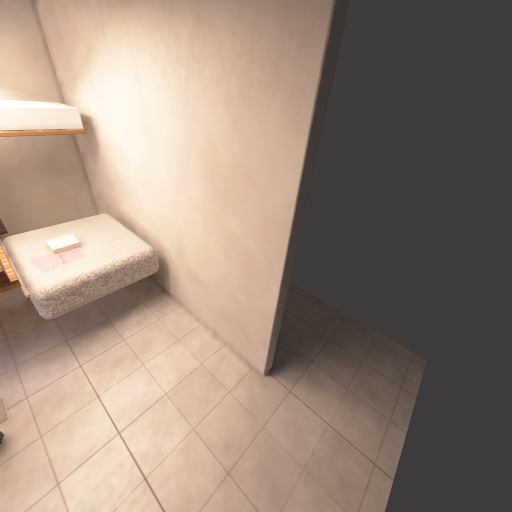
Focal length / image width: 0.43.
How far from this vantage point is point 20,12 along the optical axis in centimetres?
187.4

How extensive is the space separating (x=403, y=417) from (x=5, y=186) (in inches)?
149.60

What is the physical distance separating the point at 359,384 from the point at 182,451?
1.26m

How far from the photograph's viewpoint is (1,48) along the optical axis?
1.88 meters

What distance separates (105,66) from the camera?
1572 mm

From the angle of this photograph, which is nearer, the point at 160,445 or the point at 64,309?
the point at 160,445

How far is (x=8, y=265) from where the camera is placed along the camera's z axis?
144.6 centimetres

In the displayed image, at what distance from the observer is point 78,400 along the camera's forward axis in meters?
1.52

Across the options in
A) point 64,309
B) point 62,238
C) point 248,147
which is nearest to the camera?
point 248,147

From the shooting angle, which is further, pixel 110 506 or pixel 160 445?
pixel 160 445

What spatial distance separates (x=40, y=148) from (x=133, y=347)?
6.948ft

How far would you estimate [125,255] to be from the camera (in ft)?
6.00

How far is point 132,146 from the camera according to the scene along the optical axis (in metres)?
1.74

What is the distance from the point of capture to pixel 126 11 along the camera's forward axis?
124.0 centimetres

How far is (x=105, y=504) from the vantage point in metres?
1.16

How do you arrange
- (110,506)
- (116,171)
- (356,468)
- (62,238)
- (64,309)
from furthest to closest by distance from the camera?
(116,171) > (62,238) > (64,309) > (356,468) > (110,506)

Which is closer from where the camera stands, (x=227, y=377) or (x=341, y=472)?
(x=341, y=472)

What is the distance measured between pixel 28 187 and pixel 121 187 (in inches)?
40.67

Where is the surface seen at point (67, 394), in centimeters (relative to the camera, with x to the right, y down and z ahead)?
(-122.0, 89.6, 153.9)

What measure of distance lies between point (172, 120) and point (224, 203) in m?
0.55

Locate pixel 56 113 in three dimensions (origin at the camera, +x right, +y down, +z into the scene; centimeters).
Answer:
(-150.4, -107.4, 179.3)

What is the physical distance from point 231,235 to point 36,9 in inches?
100.42

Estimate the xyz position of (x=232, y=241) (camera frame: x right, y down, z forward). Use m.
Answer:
(-0.137, -0.084, 1.385)
